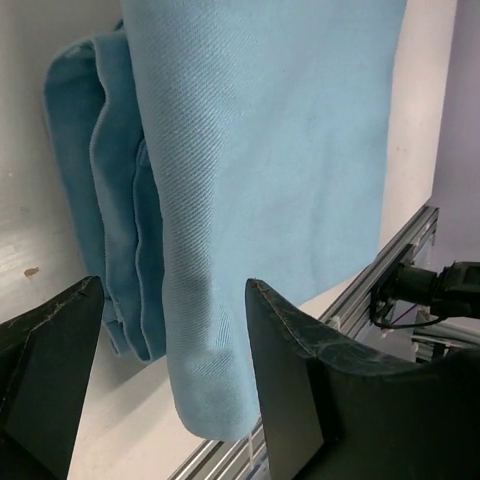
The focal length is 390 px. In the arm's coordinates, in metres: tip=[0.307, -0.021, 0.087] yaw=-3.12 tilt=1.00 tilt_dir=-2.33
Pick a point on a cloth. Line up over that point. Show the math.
Cloth: pixel (219, 127)
Going straight down, the gripper lands at: (75, 255)
Error right in the picture ≈ 0.012 m
Error up in the picture ≈ 0.058 m
Picture right, in the arm's axes = (cos(yaw), sin(yaw)) = (cos(-3.12), sin(-3.12)) = (-1.000, -0.022)
Picture up, in the arm's axes = (-sin(yaw), cos(yaw)) = (0.022, -1.000)
Move = error right * picture right + error up * picture up = 0.012 * (-1.000, -0.022) + 0.058 * (0.022, -1.000) = (-0.011, -0.058) m
Target = tip + move = (0.307, -0.021) + (-0.011, -0.058) = (0.296, -0.079) m
Distance to move = sqrt((-0.011)^2 + (-0.058)^2) = 0.059 m
Lined up already (within 0.02 m)? 0.059 >= 0.02, so no
